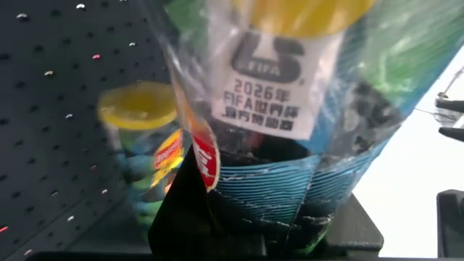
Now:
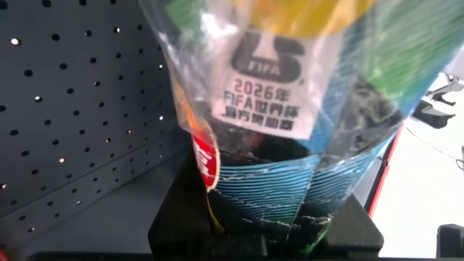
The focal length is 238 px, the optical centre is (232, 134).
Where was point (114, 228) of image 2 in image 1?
out of view
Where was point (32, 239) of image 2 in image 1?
out of view
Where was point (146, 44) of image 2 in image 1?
[36, 97]
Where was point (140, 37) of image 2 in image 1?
[23, 92]
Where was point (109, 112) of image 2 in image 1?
[13, 182]
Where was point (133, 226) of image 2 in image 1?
out of view
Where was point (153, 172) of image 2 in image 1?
[102, 221]
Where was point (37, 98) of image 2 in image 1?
out of view
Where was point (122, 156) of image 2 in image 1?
[53, 219]
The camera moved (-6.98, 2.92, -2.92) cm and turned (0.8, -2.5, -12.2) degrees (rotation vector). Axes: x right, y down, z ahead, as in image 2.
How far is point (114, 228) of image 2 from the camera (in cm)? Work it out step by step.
Match in image 1: out of view, so can't triangulate
Estimated depth: about 29.0 cm
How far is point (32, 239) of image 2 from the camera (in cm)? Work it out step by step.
Match in image 1: out of view, so can't triangulate
Estimated depth: about 25.9 cm
